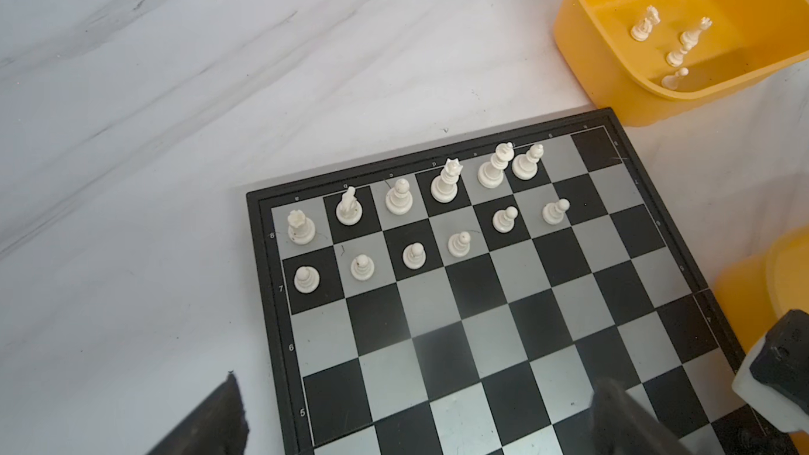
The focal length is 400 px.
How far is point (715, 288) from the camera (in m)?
0.316
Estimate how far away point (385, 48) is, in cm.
37.7
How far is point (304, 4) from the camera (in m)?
0.384
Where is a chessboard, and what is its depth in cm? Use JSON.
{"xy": [438, 366], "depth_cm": 25.5}
